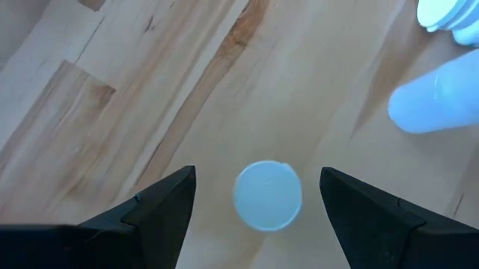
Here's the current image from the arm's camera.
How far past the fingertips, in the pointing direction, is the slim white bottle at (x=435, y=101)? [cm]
2.5 cm.
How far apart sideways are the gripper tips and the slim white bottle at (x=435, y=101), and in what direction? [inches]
Right: 3.5 in.
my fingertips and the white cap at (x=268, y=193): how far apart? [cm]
1.8 cm.
